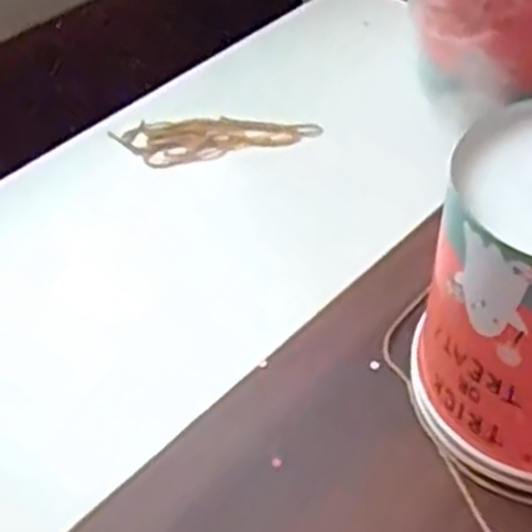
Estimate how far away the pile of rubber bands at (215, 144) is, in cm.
68.4
